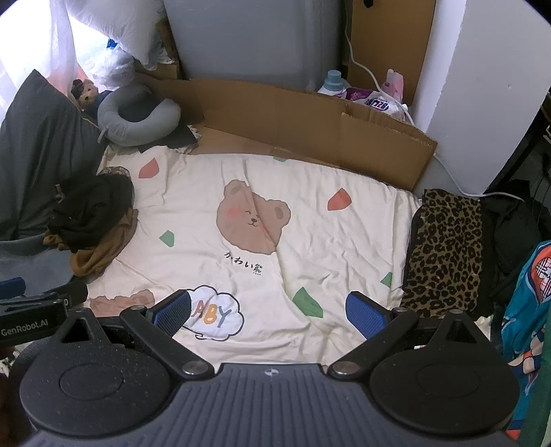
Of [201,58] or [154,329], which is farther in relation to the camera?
[201,58]

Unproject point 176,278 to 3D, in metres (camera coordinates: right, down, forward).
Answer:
(-0.234, 0.112, 0.594)

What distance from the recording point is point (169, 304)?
0.104 metres

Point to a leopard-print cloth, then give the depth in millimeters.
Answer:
(444, 248), 485 millimeters

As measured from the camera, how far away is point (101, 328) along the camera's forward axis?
2.64 inches

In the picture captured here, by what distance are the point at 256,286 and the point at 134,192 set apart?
474mm

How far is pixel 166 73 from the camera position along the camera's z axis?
2.229 ft

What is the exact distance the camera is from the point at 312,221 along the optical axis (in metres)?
0.639

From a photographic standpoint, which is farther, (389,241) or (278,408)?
(389,241)

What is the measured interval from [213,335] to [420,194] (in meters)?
0.654

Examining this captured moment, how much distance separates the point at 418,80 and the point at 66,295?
0.976 meters

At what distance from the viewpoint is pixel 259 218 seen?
25.80 inches

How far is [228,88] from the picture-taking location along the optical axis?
2.237 ft

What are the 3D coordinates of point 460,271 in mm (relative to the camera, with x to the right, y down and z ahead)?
(430, 87, 470)

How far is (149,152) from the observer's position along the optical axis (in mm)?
726

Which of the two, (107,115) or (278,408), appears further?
(107,115)

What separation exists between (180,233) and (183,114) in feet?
1.620

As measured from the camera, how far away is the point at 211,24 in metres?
0.520
